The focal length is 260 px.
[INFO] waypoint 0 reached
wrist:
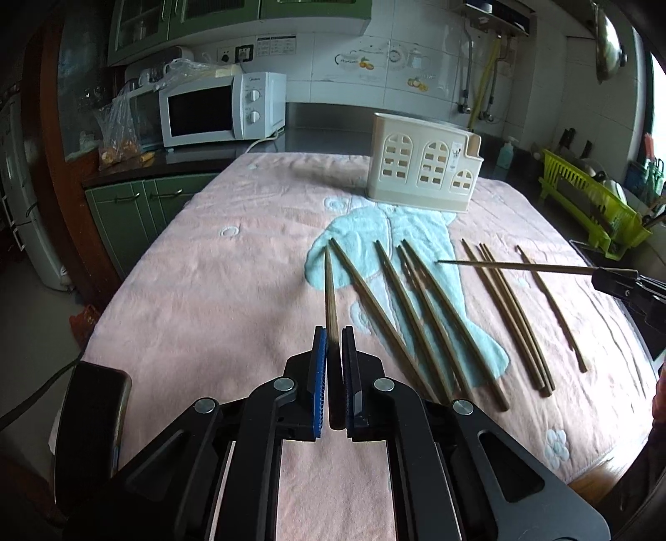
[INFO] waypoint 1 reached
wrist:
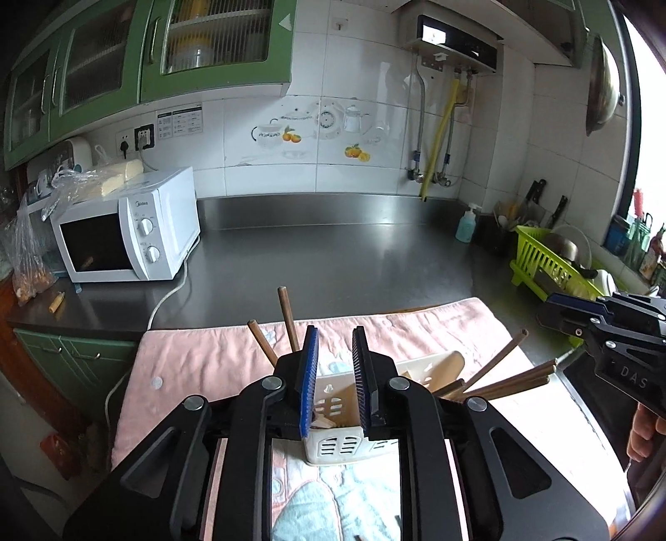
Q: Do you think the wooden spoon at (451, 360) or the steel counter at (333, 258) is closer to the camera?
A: wooden spoon
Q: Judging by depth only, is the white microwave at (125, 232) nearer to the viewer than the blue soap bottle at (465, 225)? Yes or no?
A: yes
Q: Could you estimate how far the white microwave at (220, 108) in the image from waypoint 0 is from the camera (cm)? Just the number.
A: 67.5
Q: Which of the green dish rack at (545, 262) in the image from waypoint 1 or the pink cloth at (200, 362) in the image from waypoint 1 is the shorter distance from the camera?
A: pink cloth
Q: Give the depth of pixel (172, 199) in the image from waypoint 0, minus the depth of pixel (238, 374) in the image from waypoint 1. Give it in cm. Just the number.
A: 32.3
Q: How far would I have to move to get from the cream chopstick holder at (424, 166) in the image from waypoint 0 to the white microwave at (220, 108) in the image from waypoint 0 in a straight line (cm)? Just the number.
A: 71.5
